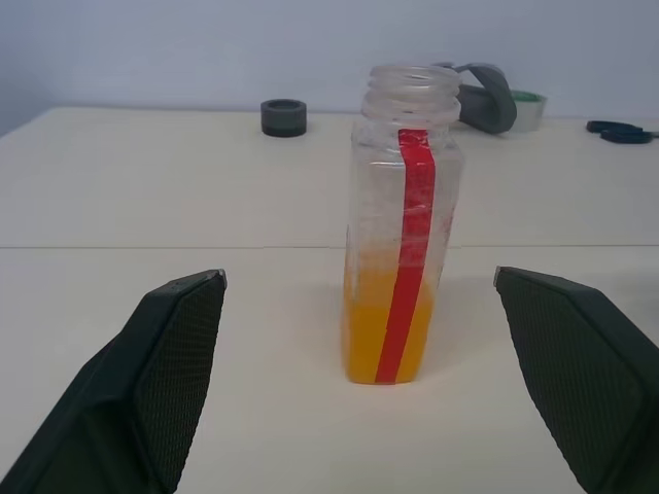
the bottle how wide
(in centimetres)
4.1
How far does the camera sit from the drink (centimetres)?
18.8
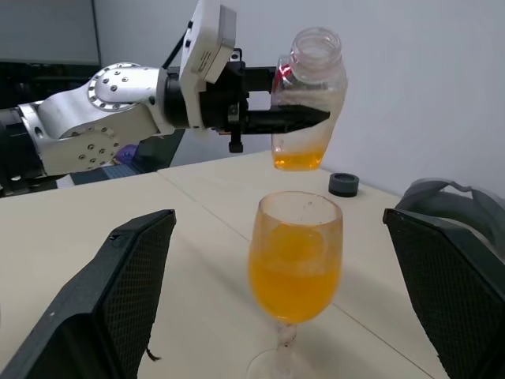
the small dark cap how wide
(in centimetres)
6.2
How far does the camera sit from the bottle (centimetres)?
25.3
